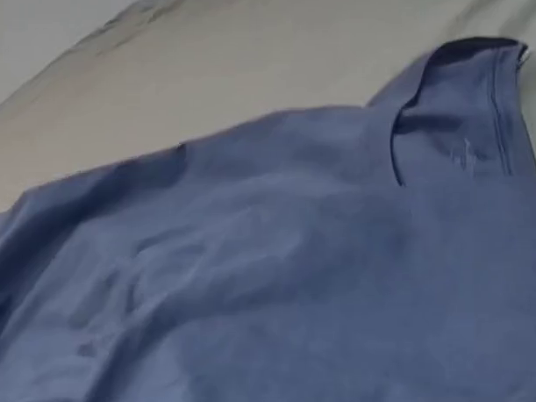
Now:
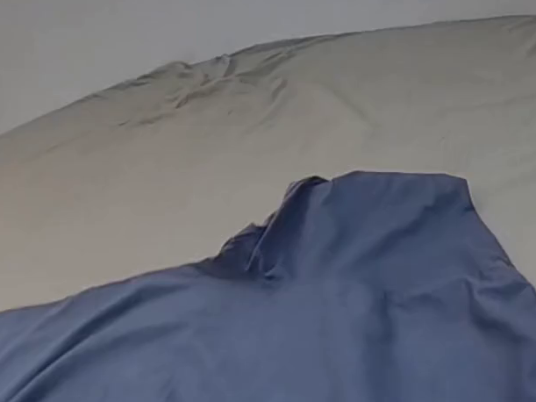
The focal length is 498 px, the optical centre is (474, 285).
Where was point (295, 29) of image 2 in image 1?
out of view
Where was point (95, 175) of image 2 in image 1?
[83, 89]
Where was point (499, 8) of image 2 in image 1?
out of view
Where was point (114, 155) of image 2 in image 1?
[97, 72]
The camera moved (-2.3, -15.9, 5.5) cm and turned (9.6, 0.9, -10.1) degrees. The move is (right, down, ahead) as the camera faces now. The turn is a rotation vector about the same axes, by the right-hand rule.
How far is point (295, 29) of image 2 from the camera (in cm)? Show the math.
Match in image 1: out of view, so can't triangulate
Depth by eye ≈ 105.0 cm
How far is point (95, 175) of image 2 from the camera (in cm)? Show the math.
Match in image 1: (83, 89)
Lens distortion: too large to triangulate
Depth by eye ≈ 60.1 cm
